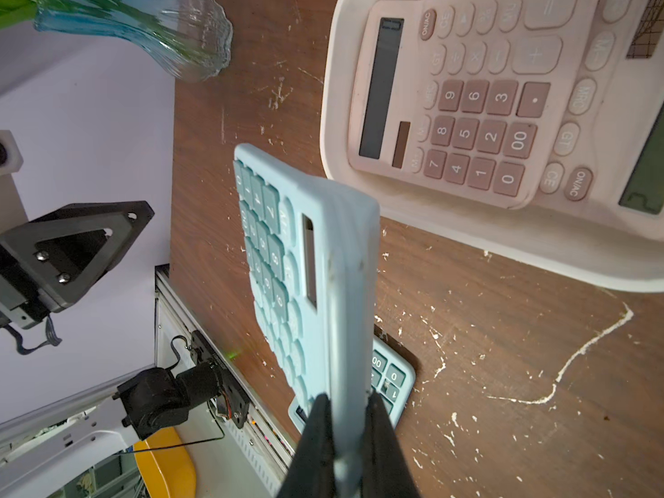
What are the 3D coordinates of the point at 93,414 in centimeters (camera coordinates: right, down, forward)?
(-34.1, 22.1, 45.6)

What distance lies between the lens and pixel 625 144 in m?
0.148

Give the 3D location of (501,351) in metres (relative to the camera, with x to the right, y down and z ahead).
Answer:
(0.135, 0.075, 0.238)

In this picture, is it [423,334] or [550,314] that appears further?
[423,334]

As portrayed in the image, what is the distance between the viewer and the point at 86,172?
1.854ft

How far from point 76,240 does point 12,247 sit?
0.118ft

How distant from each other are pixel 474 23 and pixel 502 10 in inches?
0.63

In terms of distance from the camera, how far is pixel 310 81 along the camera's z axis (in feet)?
1.077

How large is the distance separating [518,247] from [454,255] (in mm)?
89

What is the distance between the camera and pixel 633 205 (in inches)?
5.76

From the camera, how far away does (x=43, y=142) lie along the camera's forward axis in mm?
513

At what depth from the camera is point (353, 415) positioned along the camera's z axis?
8.3cm

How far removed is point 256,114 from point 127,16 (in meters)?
0.168

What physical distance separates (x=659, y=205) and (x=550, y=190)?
48 mm

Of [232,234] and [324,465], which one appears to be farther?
[232,234]

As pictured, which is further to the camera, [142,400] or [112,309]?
[112,309]

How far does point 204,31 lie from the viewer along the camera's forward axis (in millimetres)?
395

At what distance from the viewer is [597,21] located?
0.493 feet

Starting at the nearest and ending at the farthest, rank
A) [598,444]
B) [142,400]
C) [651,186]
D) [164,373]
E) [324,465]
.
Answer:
1. [324,465]
2. [651,186]
3. [598,444]
4. [142,400]
5. [164,373]

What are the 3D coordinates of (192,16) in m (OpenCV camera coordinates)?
(-0.175, -0.274, 0.383)

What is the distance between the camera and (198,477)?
0.745 meters

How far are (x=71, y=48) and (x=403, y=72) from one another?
558 mm

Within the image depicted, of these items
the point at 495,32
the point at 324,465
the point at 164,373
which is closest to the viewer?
the point at 324,465
